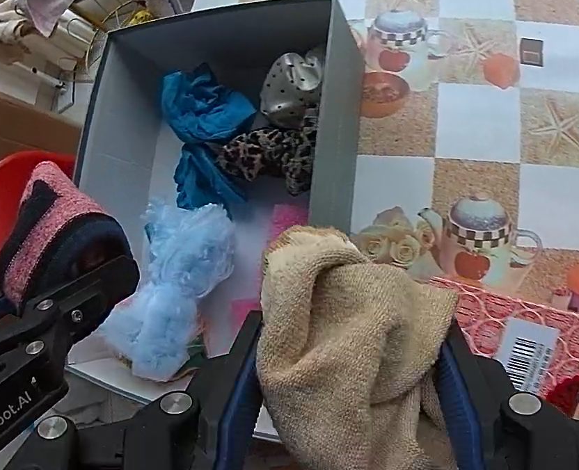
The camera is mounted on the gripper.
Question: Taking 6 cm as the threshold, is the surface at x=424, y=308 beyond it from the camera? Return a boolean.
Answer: True

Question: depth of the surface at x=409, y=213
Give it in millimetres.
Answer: 313 mm

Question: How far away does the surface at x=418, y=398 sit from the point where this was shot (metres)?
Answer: 0.094 m

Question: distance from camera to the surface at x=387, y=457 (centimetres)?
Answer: 9.1 cm

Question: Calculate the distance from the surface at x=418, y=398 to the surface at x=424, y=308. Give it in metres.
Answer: 0.022 m

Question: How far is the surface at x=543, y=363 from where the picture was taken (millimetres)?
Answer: 140 mm

